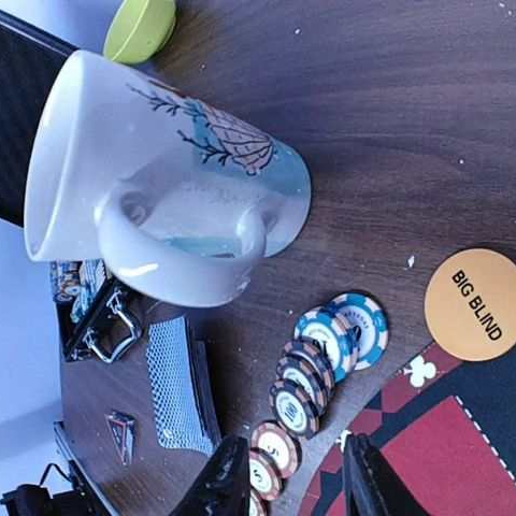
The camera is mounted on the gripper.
To centre the white patterned mug, which direction would be counterproductive to pan, left or right?
a: left b: right
Answer: b
Which of the gripper's sides, right or left, faces away from the white patterned mug from the wrist camera's view?
a: left b: right
Answer: b
